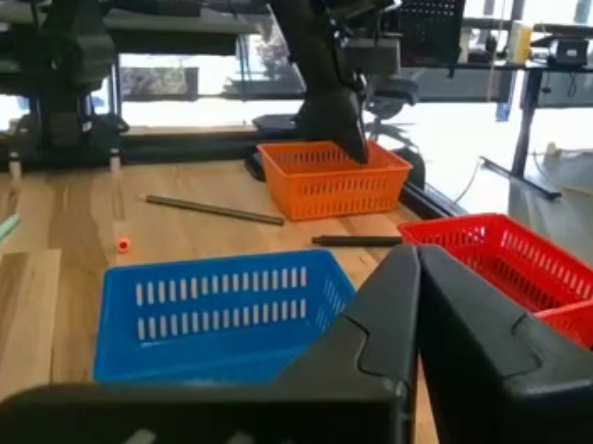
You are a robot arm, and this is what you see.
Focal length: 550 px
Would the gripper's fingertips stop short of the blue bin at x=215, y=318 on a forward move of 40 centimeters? no
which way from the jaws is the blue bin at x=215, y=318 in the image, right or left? left
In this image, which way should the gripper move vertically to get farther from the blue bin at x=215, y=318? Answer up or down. up
